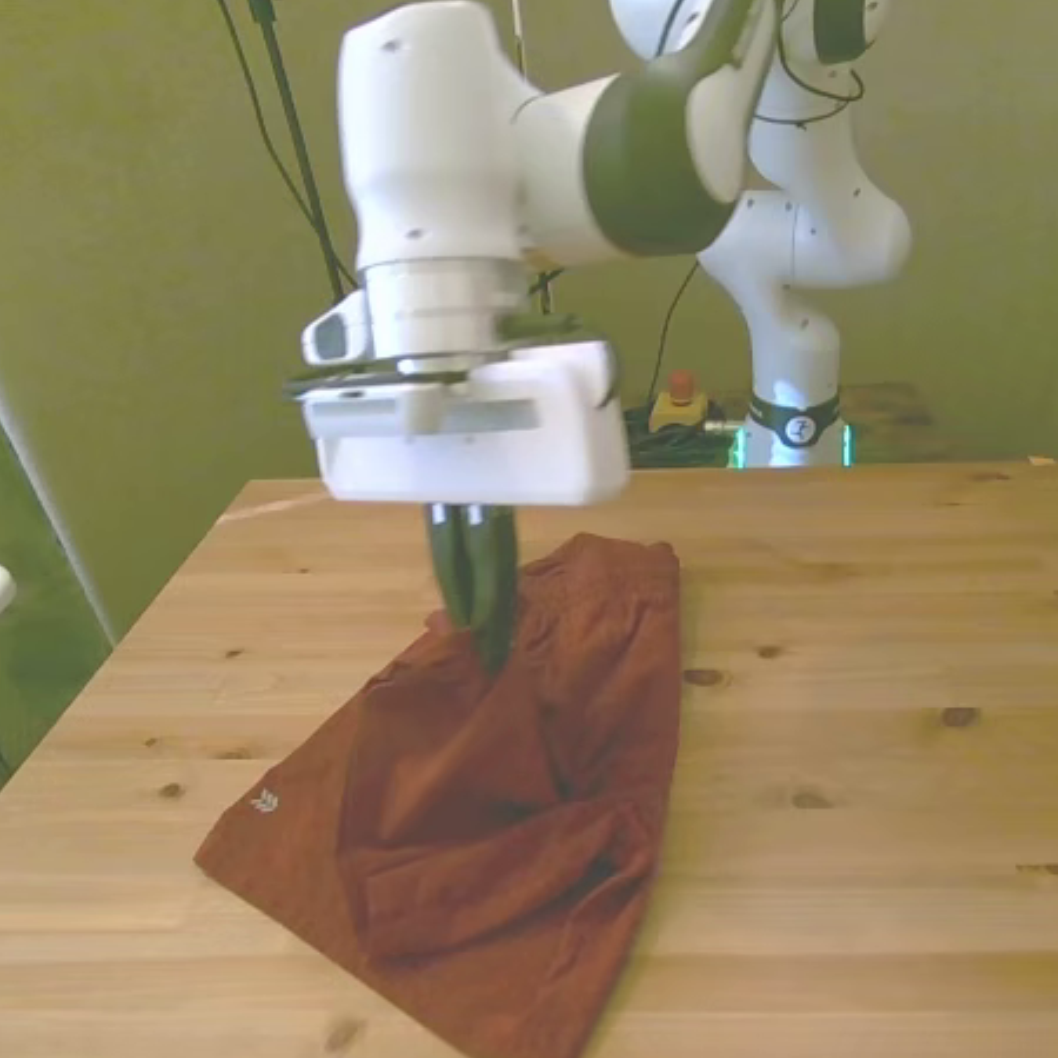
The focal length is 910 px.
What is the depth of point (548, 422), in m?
0.453
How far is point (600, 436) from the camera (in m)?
0.457
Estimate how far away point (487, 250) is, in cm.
46.2
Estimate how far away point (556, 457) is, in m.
0.455
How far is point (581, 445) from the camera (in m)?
0.447
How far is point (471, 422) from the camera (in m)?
0.482
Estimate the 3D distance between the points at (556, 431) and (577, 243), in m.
0.126
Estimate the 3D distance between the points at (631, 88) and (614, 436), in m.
0.173
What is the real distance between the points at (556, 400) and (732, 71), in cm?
22.5
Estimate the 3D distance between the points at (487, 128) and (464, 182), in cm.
3.2
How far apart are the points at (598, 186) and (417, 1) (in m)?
0.119
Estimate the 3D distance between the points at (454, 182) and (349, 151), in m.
0.056
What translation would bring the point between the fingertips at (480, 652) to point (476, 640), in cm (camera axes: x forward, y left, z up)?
-1.5, 0.0, 0.9
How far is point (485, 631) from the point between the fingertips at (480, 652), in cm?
2.1
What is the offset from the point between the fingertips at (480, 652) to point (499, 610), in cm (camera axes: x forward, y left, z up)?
-0.8, -1.2, 2.6
